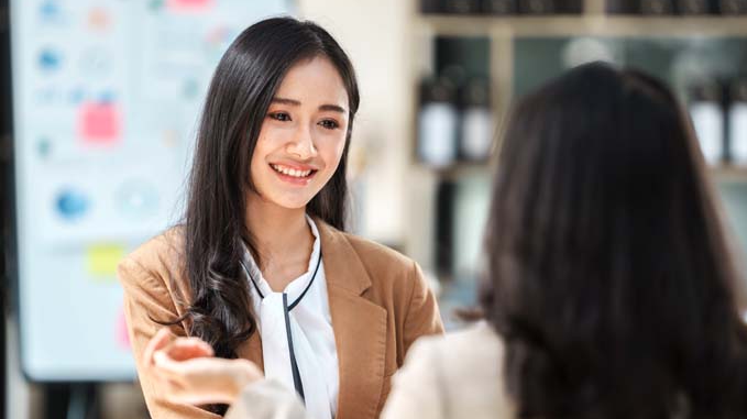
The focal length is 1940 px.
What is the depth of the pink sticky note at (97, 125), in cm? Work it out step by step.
Edges: (78, 122), (121, 122)
True size ≈ 12.1 cm
Size in pixels = 121 − 78 = 43 px
Distance from the camera = focal length × true size / size in pixels = 1940 × 12.1 / 43 = 545.9 cm
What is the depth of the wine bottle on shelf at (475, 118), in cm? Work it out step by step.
Edges: (479, 75), (475, 162)
True size ≈ 32.4 cm
Size in pixels = √((479 − 475)² + (162 − 75)²) = 87 px
Distance from the camera = focal length × true size / size in pixels = 1940 × 32.4 / 87 = 722.5 cm
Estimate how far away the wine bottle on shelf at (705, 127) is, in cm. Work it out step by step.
Edges: (700, 80), (717, 164)
True size ≈ 31.1 cm
Size in pixels = √((717 − 700)² + (164 − 80)²) = 86 px
Distance from the camera = focal length × true size / size in pixels = 1940 × 31.1 / 86 = 701.6 cm
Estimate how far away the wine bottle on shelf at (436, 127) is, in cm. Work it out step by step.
Edges: (436, 76), (436, 168)
True size ≈ 34.3 cm
Size in pixels = 168 − 76 = 92 px
Distance from the camera = focal length × true size / size in pixels = 1940 × 34.3 / 92 = 723.3 cm
